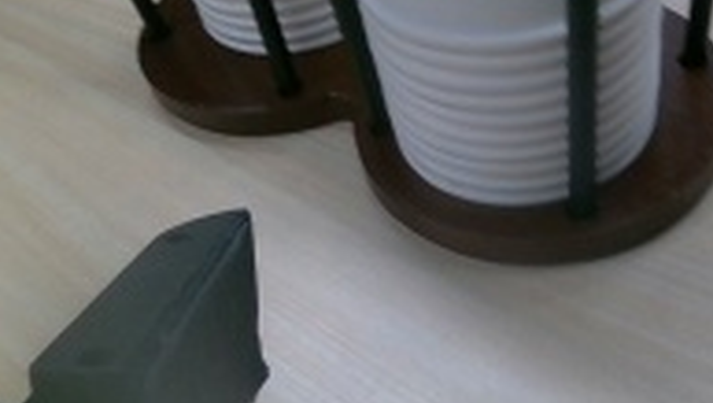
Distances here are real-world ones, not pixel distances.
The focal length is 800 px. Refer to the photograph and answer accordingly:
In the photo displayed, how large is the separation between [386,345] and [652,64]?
94 mm

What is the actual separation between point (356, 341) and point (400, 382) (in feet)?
0.055

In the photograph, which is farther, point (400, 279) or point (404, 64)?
point (400, 279)

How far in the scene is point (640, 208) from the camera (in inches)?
7.47

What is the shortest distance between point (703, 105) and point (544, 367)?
8.6 cm

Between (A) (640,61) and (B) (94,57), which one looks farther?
(B) (94,57)

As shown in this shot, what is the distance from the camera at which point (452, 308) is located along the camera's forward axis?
197mm

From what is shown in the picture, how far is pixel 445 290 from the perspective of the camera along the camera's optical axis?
0.201 metres

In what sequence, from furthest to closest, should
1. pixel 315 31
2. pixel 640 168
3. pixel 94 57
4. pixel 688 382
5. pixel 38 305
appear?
1. pixel 94 57
2. pixel 315 31
3. pixel 38 305
4. pixel 640 168
5. pixel 688 382

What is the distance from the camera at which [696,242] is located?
0.192m

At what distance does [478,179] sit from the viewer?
0.642ft

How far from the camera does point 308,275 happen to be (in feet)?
0.706

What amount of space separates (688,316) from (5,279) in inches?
7.39

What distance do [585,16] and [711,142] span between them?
7.1 cm

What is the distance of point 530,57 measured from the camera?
165 millimetres

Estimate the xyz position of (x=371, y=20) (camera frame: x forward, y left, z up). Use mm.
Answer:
(188, -4, 42)

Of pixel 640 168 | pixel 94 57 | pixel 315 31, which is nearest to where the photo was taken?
pixel 640 168

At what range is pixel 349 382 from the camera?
0.625 ft

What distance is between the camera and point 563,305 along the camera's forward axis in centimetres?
19.0

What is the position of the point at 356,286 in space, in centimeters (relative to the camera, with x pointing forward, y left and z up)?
(20.9, -0.1, -2.2)

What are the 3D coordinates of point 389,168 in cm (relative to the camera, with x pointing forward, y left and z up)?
(21.9, -1.0, 0.9)

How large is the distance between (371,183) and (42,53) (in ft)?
0.532

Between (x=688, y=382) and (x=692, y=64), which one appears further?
(x=692, y=64)
